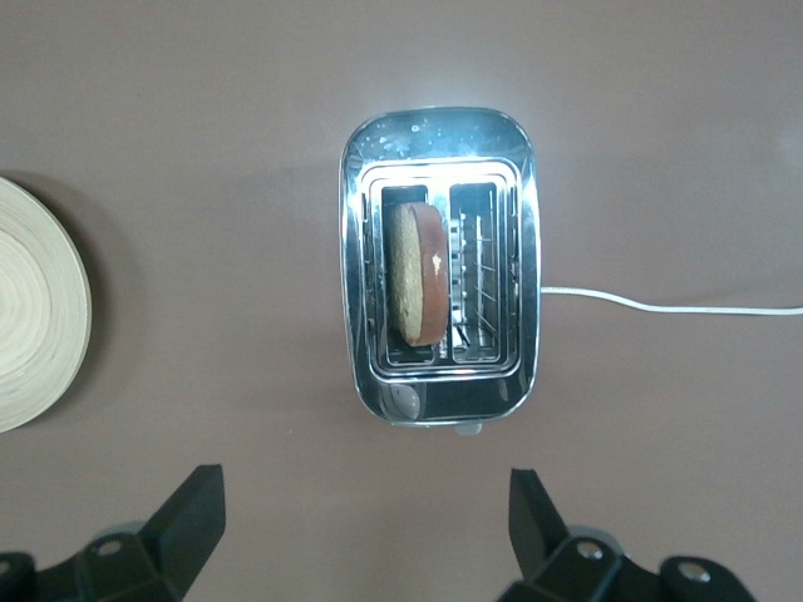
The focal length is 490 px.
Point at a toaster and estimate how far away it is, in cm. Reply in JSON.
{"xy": [458, 159], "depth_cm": 36.4}
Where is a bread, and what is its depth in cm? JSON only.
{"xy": [414, 228], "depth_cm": 33.8}
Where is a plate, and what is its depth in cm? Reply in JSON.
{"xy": [45, 300], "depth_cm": 53.7}
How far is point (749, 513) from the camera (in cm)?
59.6
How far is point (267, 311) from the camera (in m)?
0.563
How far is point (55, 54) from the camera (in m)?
0.527
